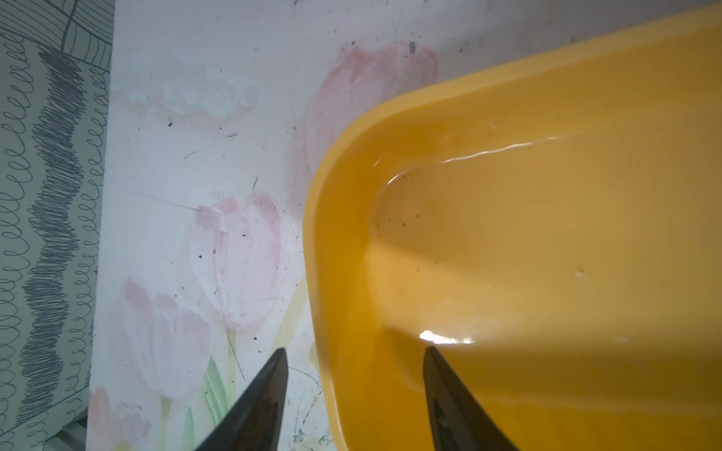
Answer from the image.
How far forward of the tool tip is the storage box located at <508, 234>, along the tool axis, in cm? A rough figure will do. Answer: Approx. 6 cm.
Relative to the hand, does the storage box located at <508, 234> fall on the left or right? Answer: Right.
